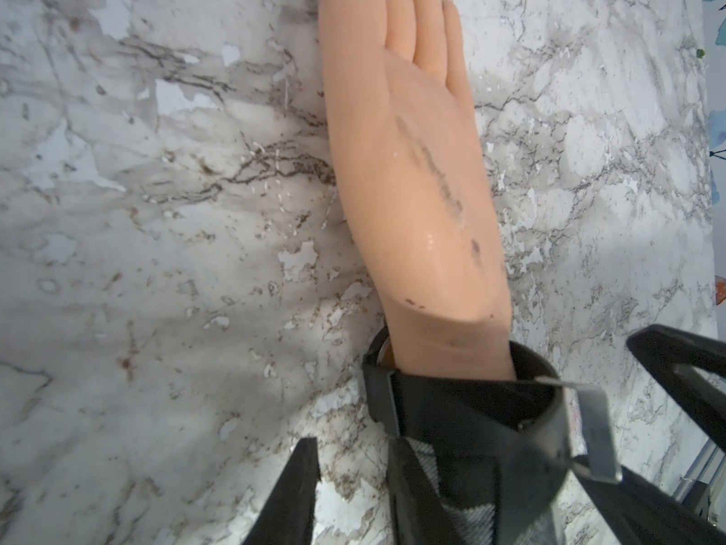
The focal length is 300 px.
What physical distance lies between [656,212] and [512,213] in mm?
262

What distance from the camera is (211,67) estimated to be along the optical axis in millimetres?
99

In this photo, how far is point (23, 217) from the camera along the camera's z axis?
73 millimetres

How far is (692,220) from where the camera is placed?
0.409m

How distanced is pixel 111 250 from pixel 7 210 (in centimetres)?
2.2

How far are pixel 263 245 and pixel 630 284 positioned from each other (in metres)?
0.334

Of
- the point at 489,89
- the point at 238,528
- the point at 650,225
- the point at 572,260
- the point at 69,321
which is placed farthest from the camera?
the point at 650,225

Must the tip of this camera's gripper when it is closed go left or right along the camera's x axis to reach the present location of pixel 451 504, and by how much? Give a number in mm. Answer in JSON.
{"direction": "right", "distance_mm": 28}

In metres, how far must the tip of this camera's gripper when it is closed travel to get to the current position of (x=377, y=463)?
0.045

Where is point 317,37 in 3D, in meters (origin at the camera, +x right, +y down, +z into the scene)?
(-0.018, -0.086, 0.120)

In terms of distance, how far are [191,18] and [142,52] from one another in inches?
0.77

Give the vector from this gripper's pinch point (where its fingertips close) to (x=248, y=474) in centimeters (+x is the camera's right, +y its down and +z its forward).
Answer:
(-3.5, 1.2, 0.7)

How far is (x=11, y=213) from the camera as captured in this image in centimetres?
7.2

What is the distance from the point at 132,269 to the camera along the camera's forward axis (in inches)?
3.36

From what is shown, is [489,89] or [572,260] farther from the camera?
[572,260]

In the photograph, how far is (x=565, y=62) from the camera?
0.230 metres

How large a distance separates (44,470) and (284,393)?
0.064 meters

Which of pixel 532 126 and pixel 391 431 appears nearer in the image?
pixel 391 431

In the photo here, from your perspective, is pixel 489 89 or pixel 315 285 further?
pixel 489 89

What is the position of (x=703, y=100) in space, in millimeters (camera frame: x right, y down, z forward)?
(468, -222, 445)

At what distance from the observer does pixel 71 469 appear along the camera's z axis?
77mm

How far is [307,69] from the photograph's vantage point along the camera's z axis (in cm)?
11.8

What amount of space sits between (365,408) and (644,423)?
0.334m

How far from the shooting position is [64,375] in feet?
0.251

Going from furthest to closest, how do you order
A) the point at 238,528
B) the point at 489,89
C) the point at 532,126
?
the point at 532,126 > the point at 489,89 > the point at 238,528

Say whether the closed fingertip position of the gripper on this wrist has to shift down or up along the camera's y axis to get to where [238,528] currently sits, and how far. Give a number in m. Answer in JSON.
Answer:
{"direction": "down", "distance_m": 0.028}

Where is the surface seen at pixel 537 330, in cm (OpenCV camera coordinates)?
(11.2, 3.6, 20.2)
